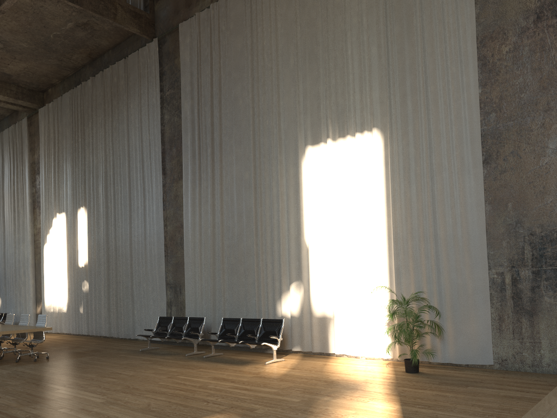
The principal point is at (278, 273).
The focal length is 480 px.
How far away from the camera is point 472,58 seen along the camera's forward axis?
7978mm

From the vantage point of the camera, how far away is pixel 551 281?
7.35 meters

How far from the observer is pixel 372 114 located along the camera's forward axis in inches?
360

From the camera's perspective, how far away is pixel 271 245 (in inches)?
427

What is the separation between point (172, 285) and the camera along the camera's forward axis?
1342cm

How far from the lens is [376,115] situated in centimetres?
910

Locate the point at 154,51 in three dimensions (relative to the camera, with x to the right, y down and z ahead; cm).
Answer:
(-356, -636, 1369)

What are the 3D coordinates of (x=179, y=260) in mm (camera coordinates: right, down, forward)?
(-2726, -351, 13201)

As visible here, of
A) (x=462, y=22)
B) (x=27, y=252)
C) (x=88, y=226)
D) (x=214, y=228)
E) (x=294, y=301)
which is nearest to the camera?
(x=462, y=22)

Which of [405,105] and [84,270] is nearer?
[405,105]

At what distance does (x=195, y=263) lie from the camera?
1255 centimetres

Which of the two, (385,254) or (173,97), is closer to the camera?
(385,254)

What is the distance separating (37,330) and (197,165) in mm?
5501

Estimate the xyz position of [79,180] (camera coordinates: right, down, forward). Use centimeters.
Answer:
(-687, -320, 1652)

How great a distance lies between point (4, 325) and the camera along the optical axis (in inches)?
467

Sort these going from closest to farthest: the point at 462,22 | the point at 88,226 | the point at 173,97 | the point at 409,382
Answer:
the point at 409,382 → the point at 462,22 → the point at 173,97 → the point at 88,226

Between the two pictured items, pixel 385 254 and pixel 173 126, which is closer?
pixel 385 254

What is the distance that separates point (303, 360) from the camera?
9.51 m

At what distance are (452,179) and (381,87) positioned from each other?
7.72 feet

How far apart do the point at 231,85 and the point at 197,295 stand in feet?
17.5

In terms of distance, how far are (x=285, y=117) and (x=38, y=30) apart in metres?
9.07

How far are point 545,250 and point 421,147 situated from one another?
8.86 feet

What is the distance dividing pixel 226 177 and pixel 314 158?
8.81 feet
